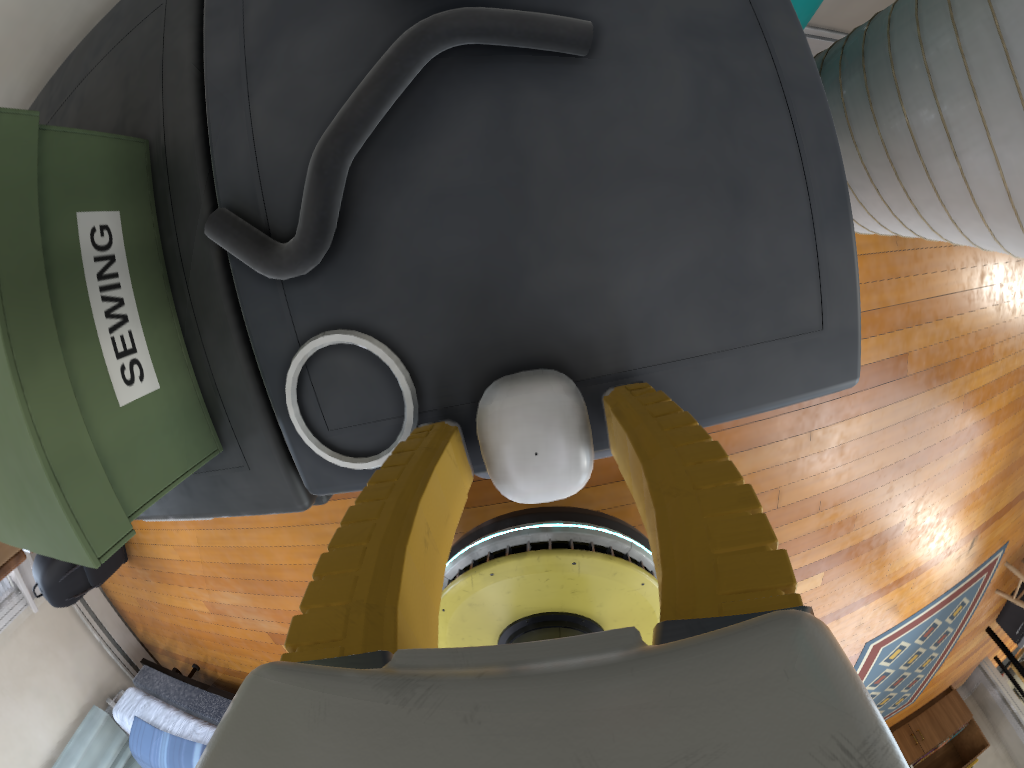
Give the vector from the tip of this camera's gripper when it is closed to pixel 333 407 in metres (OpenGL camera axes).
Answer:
(-0.094, 0.011, -0.018)

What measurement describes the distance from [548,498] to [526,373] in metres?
0.051

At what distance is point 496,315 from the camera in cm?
16.9

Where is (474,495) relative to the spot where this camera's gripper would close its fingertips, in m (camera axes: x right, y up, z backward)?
(-0.089, -0.215, -0.699)

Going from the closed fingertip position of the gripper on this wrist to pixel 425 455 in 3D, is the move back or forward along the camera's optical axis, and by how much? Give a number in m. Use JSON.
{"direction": "back", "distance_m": 0.028}

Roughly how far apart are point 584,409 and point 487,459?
42 millimetres

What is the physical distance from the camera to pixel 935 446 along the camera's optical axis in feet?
2.571

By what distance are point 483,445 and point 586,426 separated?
1.58 inches

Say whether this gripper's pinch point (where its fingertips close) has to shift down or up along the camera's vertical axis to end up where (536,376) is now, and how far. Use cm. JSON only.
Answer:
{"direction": "up", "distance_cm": 2.5}

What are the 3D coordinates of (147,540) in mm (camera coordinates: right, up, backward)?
(-1316, -565, -1029)

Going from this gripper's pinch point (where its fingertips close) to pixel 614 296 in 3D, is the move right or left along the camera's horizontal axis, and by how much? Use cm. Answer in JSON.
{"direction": "right", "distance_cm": 3.2}

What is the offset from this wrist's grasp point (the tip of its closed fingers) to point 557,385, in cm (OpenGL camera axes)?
(0.7, 2.1, 1.4)

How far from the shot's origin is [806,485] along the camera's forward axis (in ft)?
2.722

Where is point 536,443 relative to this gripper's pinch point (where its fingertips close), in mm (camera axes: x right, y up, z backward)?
(0, 0, 13)

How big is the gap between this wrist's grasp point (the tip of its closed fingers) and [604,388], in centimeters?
3.7

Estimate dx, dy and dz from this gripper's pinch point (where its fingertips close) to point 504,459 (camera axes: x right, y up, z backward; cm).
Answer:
(-1.2, -0.7, 0.9)

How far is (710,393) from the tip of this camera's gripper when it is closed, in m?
0.082

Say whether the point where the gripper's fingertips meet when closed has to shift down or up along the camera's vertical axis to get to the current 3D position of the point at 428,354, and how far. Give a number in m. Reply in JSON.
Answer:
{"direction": "up", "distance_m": 0.035}

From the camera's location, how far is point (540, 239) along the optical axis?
0.159 meters

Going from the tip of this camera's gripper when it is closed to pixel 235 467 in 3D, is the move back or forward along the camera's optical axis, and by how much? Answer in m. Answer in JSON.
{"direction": "forward", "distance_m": 0.044}
